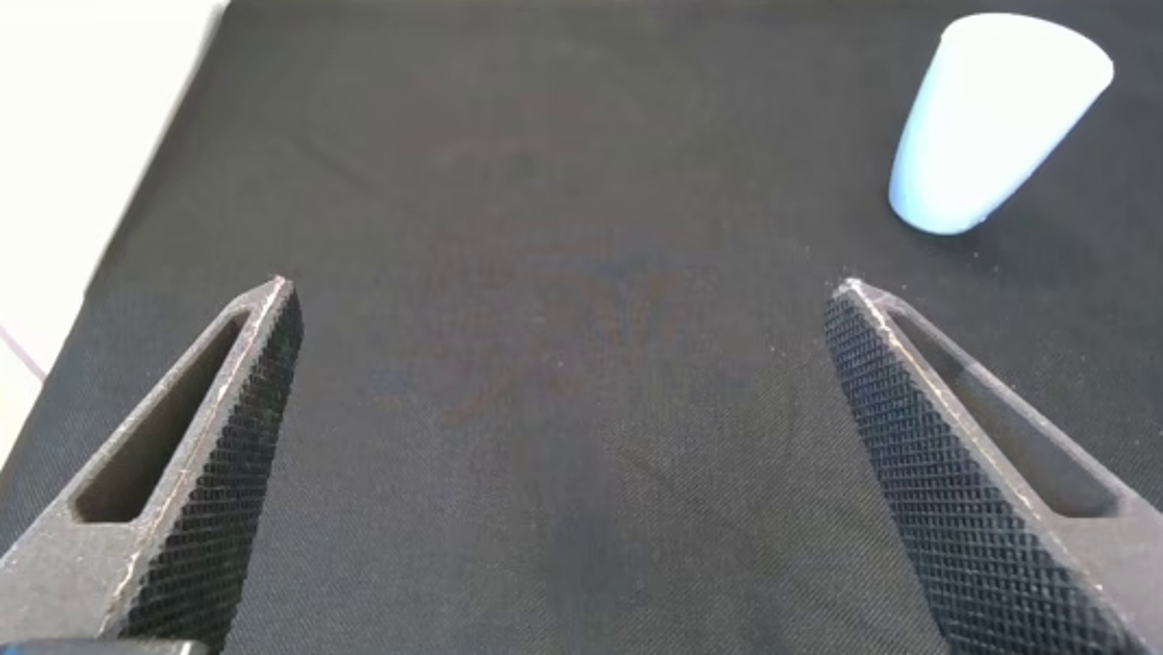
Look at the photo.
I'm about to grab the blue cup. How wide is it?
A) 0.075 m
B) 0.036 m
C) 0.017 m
A
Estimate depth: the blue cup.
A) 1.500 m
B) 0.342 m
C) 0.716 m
B
